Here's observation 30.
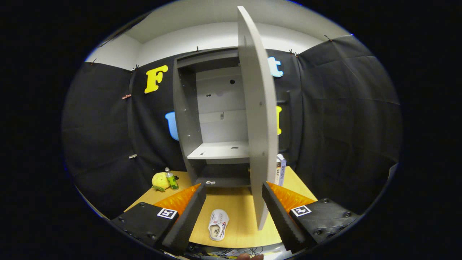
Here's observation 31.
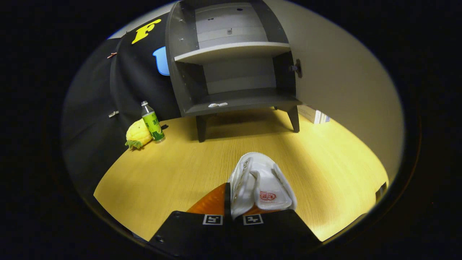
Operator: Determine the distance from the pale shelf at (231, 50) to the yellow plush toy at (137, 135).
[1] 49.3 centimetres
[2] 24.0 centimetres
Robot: [1] 49.3 centimetres
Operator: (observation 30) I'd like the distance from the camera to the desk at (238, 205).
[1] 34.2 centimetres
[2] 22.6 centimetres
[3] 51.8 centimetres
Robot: [3] 51.8 centimetres
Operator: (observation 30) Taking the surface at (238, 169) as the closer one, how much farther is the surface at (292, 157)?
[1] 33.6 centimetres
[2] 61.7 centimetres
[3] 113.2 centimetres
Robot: [1] 33.6 centimetres
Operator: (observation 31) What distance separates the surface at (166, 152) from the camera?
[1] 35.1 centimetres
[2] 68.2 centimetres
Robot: [1] 35.1 centimetres
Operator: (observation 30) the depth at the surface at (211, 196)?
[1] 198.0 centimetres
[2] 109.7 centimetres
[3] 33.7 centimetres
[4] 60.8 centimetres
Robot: [4] 60.8 centimetres
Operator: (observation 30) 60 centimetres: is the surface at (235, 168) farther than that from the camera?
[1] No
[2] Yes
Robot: [2] Yes
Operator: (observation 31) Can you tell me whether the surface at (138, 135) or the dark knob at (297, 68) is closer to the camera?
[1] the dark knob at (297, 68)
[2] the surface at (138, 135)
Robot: [1] the dark knob at (297, 68)
